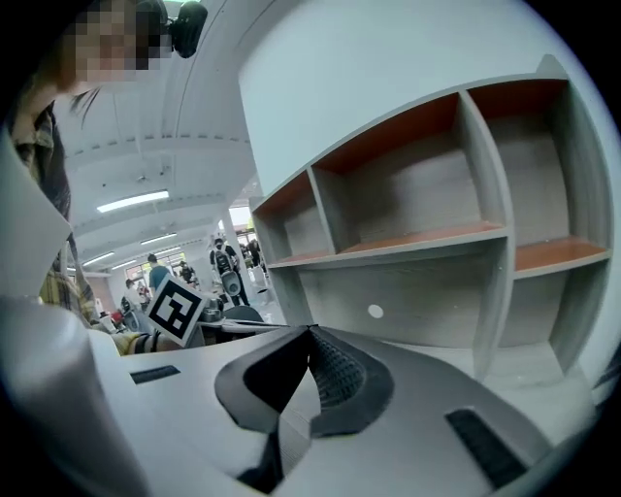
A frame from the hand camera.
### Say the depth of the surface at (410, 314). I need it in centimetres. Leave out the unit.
35.0

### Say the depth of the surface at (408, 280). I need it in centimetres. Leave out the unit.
33.9

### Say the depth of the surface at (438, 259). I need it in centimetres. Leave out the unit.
27.6

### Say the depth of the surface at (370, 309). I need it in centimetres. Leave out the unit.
44.1

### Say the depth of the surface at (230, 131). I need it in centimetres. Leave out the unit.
155.4

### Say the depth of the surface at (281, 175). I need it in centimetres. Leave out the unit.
53.3

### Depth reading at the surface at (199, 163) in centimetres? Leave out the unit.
184.4

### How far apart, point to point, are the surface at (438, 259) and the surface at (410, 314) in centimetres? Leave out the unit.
17.4

